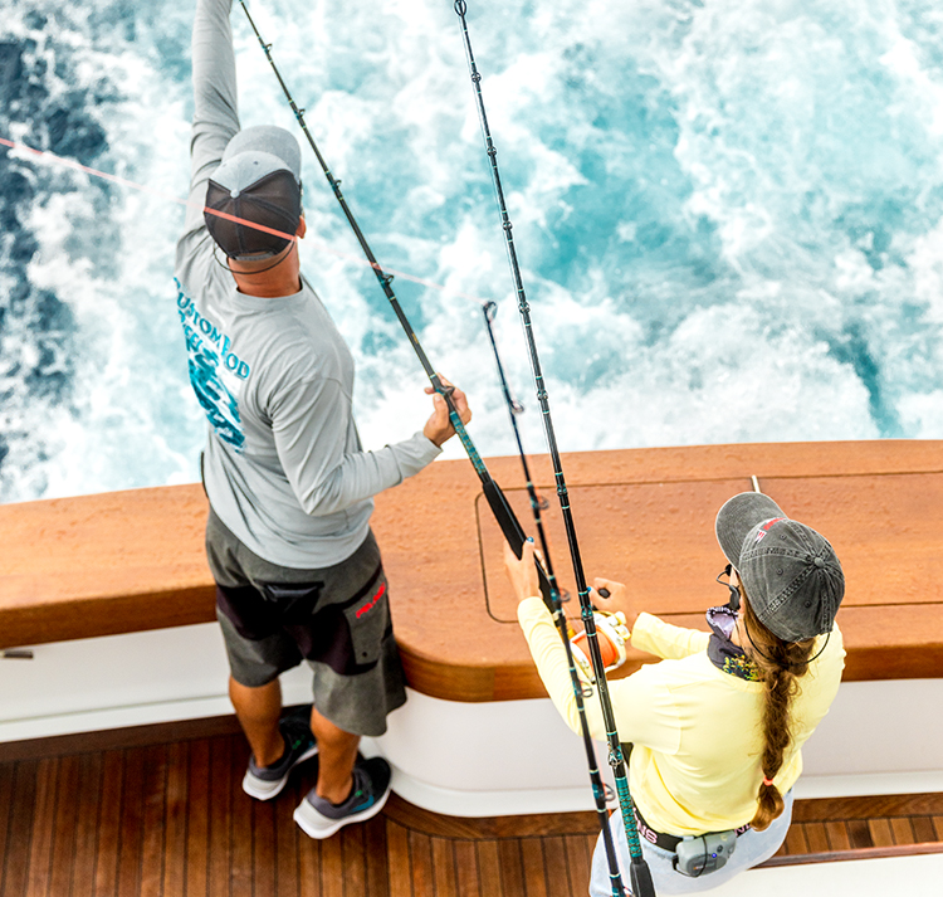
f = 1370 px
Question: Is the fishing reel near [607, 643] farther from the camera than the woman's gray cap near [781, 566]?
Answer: yep

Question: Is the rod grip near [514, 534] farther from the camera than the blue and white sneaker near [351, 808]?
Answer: nope

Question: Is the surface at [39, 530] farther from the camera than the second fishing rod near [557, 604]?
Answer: yep

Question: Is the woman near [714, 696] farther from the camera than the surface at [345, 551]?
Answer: nope

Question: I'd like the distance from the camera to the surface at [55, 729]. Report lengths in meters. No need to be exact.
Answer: Estimated at 3.76m.

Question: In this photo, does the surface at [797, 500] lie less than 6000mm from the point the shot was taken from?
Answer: yep

